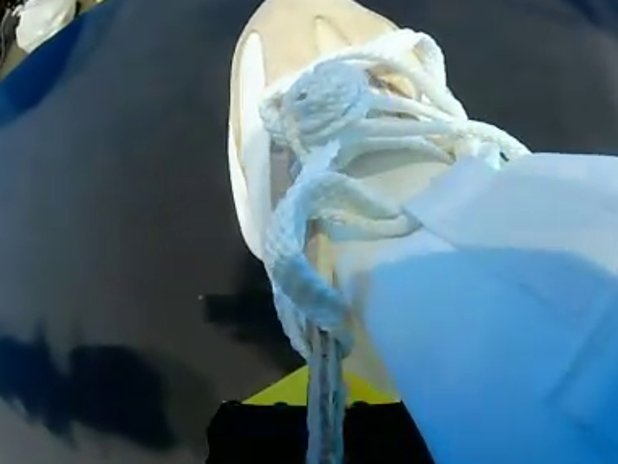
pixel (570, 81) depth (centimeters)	15.4
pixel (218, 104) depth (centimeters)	18.8
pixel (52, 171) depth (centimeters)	21.1
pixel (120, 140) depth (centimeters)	19.9
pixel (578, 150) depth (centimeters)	15.5
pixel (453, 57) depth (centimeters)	16.6
